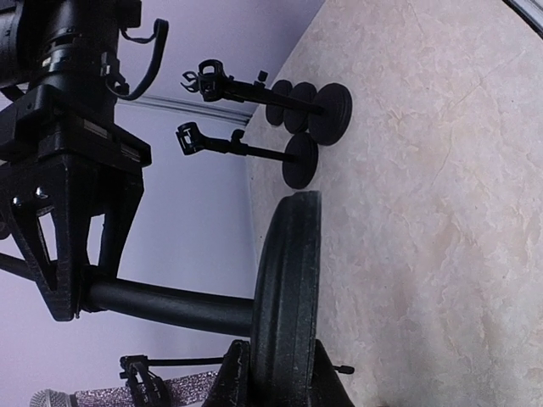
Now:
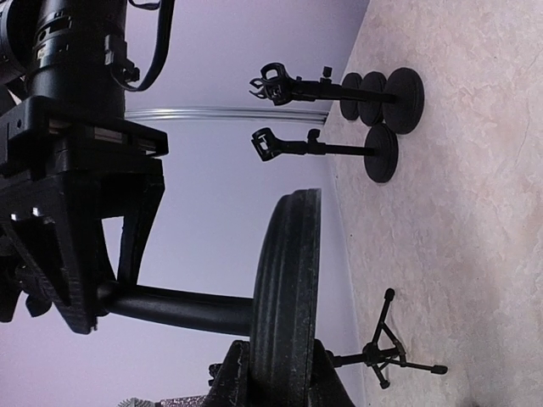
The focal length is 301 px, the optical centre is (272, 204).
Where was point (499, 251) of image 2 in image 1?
[408, 263]
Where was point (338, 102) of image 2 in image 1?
[264, 106]
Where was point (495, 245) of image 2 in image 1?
[404, 257]
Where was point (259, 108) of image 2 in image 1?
[184, 100]
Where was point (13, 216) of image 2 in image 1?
moved
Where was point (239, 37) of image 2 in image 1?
[180, 27]
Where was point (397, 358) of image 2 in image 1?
hidden
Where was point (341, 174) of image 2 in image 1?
[257, 176]
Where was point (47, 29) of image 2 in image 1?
moved
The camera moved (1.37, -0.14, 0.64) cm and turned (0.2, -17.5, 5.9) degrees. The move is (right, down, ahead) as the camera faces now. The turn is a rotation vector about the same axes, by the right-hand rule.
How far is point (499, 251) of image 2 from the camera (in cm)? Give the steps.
Match in image 1: (408, 263)
Lens distortion: too large to triangulate
Estimated depth: about 25.6 cm
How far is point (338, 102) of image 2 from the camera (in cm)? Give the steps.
Match in image 1: (264, 106)
Lens distortion: too large to triangulate
Estimated depth: about 76.9 cm
